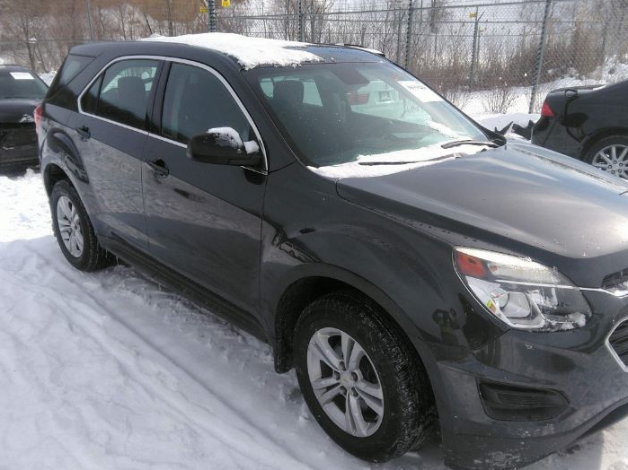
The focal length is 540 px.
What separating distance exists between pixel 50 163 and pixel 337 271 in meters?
3.41

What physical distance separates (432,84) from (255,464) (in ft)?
40.6

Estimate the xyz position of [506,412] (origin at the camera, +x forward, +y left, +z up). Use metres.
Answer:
(2.05, -0.74, -0.68)

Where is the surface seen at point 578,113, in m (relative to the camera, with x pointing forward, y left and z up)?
(6.76, -3.30, 1.52)

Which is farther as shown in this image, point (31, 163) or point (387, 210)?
point (31, 163)

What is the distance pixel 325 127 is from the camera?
9.71 feet

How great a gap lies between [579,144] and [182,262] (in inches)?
218

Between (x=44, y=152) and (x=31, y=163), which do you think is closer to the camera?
(x=44, y=152)

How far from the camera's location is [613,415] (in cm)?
214

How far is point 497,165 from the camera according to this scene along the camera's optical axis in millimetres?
2912

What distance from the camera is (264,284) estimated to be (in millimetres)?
2764

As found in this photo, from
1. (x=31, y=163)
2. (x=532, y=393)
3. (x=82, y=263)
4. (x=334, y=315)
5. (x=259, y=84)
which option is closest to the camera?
(x=532, y=393)

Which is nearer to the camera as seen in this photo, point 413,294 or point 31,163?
point 413,294

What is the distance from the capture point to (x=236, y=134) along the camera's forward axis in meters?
2.78

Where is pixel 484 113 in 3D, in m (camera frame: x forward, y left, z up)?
(12.23, -3.85, 2.74)

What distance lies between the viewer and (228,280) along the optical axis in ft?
9.89

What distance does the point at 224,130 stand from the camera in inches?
109

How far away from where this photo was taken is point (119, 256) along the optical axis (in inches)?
160

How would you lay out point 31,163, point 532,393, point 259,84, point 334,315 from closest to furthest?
point 532,393, point 334,315, point 259,84, point 31,163

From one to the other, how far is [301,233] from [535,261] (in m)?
1.03

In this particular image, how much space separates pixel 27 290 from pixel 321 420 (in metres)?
2.83

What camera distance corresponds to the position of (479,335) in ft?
6.55

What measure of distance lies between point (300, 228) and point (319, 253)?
0.17 m
